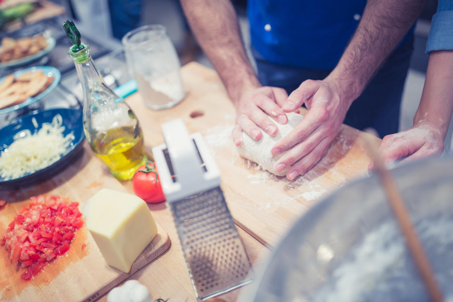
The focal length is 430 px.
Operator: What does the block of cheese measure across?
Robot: 0.081 m
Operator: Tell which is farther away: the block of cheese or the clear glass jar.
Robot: the clear glass jar
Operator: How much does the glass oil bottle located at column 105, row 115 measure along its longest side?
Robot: 0.273 m
